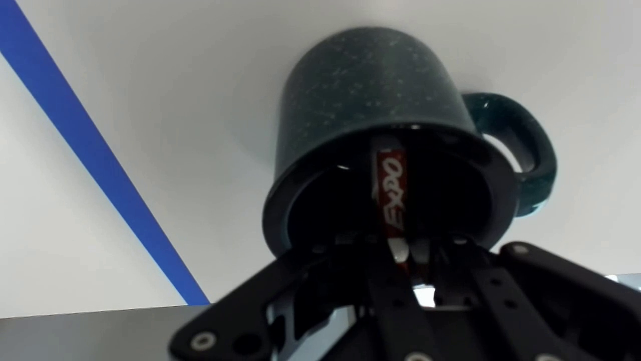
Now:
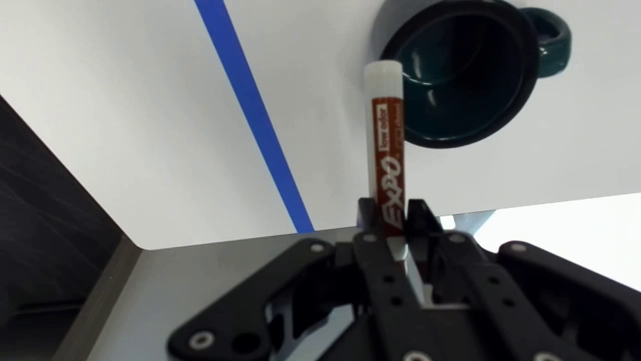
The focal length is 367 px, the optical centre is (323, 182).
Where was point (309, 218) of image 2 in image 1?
[200, 288]
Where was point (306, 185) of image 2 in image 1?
[194, 259]
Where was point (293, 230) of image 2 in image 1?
[182, 302]
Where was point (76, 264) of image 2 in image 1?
out of view
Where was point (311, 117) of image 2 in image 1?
[195, 187]
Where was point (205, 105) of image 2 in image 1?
[26, 162]
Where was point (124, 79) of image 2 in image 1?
out of view
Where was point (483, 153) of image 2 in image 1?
hidden
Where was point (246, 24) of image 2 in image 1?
[74, 60]
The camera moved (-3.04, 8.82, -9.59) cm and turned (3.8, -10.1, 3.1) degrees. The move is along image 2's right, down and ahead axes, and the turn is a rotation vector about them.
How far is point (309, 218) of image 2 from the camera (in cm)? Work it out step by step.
Match in image 1: (200, 288)
Lens distortion: small
With the camera's turn undone = (200, 288) rotated by (-3.8, 10.1, -3.1) degrees = (273, 315)
Parallax in y = 315 − 218 = 97 px
Pixels from centre = 315 − 182 = 133 px
Depth = (focal length × move down − pixels from centre × move ahead) / parallax = (367 × 8.82 − 133 × (-9.59)) / 97 = (3236.94 − (-1275.47)) / 97 = 4512.41 / 97 = 46.5 cm
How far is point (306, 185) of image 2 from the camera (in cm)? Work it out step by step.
Match in image 1: (194, 259)
Lens distortion: small
With the camera's turn undone = (194, 259) rotated by (-3.8, 10.1, -3.1) degrees = (266, 286)
Parallax in y = 286 − 185 = 101 px
Pixels from centre = 286 − 182 = 104 px
Depth = (focal length × move down − pixels from centre × move ahead) / parallax = (367 × 8.82 − 104 × (-9.59)) / 101 = (3236.94 − (-997.36)) / 101 = 4234.3 / 101 = 41.9 cm
